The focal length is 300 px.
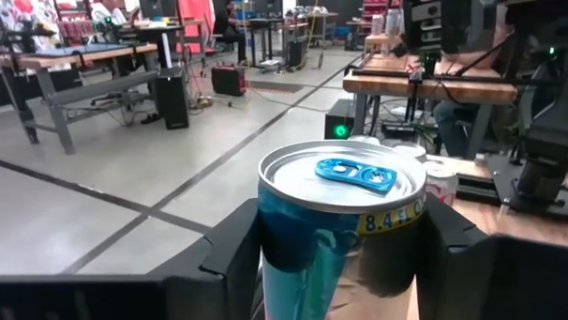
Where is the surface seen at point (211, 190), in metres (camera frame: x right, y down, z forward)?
(-0.538, 0.222, 2.244)

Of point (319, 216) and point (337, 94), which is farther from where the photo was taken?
point (337, 94)

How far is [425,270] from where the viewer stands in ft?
0.233

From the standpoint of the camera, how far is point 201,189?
7.412ft

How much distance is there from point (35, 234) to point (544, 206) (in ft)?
7.781

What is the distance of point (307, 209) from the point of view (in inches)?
2.97

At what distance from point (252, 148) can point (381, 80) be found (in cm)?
156.0

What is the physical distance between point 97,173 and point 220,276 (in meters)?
2.893

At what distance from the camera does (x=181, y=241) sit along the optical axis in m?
1.753

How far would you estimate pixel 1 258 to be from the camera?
1.628 meters

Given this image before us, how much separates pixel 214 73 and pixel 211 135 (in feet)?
5.567

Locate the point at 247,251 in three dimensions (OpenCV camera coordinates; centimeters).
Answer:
(-0.8, 2.0, 6.6)

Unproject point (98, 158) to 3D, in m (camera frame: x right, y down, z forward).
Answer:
(-1.689, -0.017, 2.737)

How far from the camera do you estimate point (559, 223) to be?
1.653 ft

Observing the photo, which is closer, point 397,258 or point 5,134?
point 397,258

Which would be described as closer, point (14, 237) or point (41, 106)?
point (14, 237)

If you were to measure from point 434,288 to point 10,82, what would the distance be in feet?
13.000

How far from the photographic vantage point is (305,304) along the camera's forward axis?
0.271 ft

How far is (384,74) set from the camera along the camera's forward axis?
5.502 feet

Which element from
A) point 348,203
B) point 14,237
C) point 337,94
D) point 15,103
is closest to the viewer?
point 348,203

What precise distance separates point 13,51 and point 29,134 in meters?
0.801

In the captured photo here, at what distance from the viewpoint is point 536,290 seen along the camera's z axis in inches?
1.72

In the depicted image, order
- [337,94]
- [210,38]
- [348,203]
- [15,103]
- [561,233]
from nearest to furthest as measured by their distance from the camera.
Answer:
[348,203] < [561,233] < [15,103] < [337,94] < [210,38]
